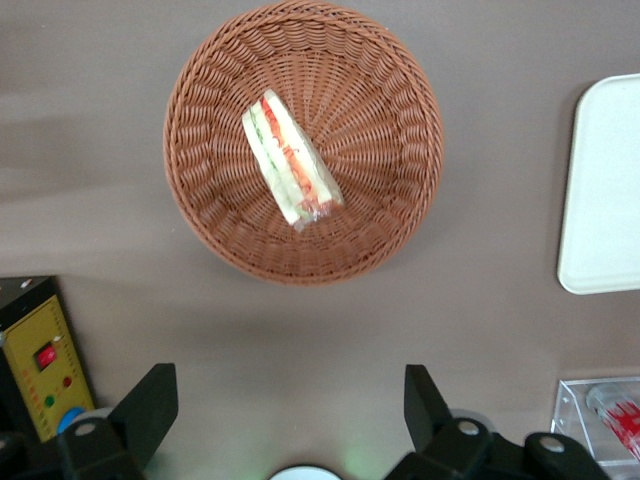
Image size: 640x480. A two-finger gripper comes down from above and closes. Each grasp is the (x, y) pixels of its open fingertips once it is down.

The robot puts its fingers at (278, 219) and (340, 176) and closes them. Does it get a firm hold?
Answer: Yes

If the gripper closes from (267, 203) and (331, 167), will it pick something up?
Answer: Yes

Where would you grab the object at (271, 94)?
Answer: [[258, 200], [337, 163]]

